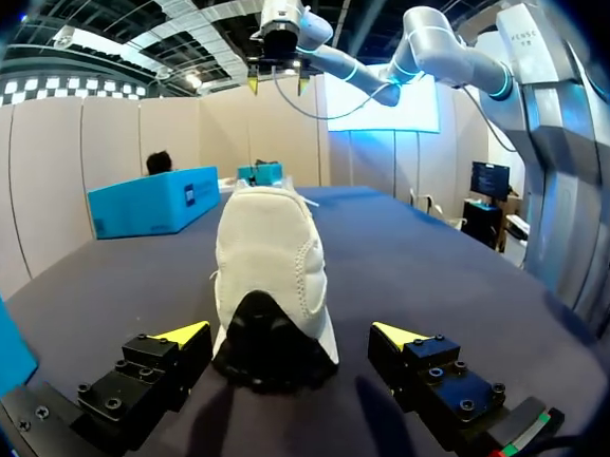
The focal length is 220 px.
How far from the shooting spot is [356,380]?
12.4cm

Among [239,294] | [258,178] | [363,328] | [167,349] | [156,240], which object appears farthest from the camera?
[258,178]

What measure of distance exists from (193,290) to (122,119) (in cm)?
257.0

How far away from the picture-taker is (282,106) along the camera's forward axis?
2.18 meters

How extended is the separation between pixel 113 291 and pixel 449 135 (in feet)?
9.06

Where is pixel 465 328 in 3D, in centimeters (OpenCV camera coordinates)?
(15.4, 9.1, 15.5)

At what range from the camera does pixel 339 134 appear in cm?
215.6

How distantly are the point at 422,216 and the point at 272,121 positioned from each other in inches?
85.46

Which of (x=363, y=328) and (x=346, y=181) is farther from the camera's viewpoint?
(x=346, y=181)

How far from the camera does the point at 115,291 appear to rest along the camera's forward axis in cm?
21.2

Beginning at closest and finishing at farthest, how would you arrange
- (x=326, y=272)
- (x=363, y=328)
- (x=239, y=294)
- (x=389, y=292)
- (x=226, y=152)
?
(x=239, y=294) < (x=363, y=328) < (x=389, y=292) < (x=326, y=272) < (x=226, y=152)

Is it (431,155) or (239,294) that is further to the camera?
(431,155)

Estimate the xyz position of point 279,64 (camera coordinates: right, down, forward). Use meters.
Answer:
(-0.049, -0.362, 0.393)

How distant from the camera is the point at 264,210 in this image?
0.10 m

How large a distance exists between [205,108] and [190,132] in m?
0.37

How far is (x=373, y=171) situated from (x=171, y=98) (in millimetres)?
2508

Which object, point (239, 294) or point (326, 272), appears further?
point (326, 272)

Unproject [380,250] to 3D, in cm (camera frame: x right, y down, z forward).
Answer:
(11.8, 3.4, 33.7)

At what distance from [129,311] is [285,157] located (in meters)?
2.34

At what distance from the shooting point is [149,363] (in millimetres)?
52

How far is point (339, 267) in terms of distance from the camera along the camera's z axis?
0.951 feet

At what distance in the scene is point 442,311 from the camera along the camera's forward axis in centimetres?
18.4

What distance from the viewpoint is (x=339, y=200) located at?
0.74 meters
